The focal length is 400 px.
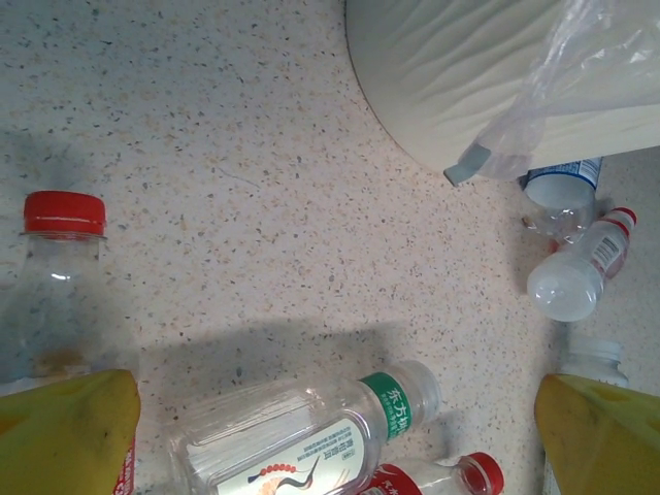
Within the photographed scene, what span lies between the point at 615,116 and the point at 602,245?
212 mm

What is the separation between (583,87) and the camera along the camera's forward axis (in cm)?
18.0

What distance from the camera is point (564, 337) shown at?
411mm

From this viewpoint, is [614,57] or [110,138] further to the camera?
[110,138]

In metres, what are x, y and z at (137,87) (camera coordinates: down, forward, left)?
(-0.089, 0.223, 0.108)

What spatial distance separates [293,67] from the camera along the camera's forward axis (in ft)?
0.900

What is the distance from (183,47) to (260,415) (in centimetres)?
21.5

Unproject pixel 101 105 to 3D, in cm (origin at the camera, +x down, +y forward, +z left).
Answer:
(-7.6, 21.3, 12.2)

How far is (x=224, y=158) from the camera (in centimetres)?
24.5

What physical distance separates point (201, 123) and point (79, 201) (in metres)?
0.094

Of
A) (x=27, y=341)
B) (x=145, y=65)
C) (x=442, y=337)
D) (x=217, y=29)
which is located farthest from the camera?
(x=442, y=337)

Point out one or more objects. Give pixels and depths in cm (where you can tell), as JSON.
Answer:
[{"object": "red-capped bottle", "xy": [62, 268], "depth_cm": 17.1}, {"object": "green neck band", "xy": [389, 403]}]

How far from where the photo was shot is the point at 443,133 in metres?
0.273

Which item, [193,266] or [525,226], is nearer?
[193,266]

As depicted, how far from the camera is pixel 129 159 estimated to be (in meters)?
0.218

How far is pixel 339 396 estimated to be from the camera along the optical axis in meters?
0.218

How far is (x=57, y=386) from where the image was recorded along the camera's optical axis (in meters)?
0.081

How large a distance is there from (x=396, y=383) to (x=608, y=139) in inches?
7.12
